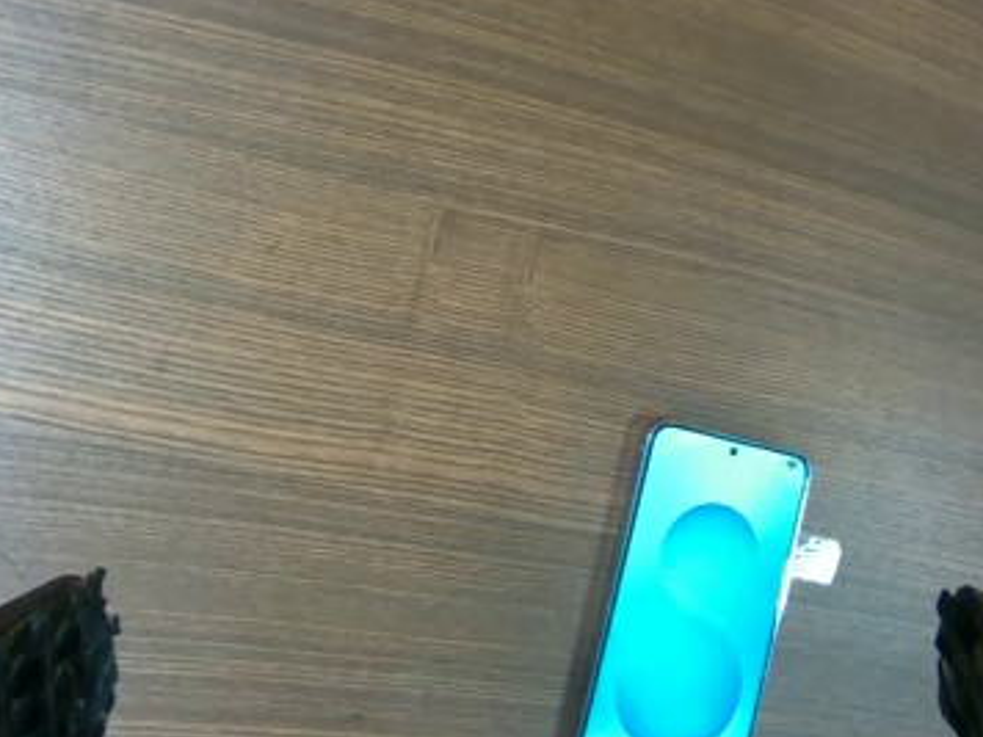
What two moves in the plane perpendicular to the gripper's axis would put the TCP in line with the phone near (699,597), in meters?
right: 0.059 meters and down: 0.171 meters
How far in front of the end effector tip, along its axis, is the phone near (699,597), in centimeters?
roughly 18.5 centimeters
